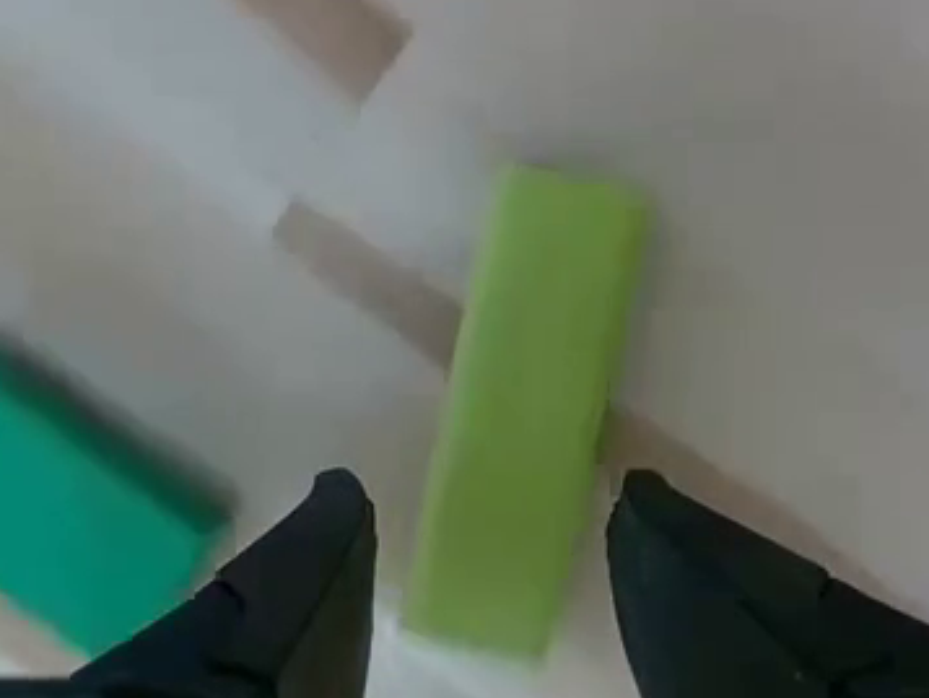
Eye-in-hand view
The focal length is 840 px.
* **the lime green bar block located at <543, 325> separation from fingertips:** 1.3 inches.
